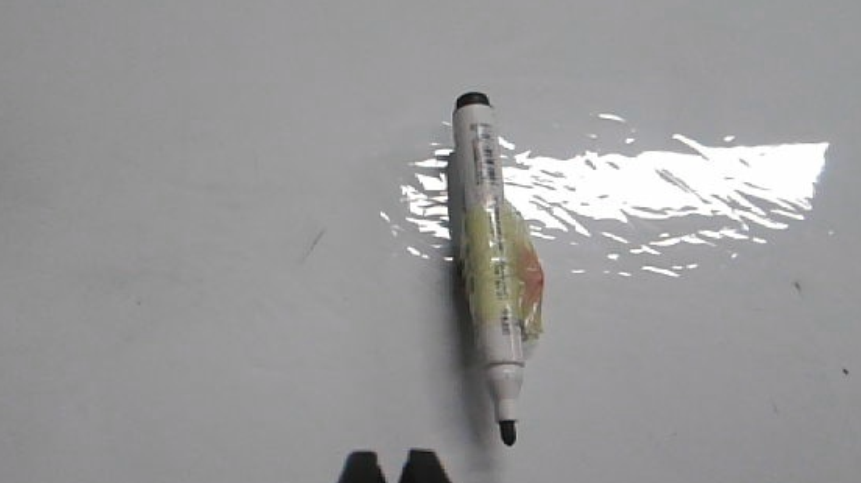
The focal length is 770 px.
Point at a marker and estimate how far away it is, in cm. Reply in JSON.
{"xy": [474, 167], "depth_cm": 27.1}
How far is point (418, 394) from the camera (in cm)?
27.3
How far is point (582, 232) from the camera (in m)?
0.296
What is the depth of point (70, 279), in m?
0.288
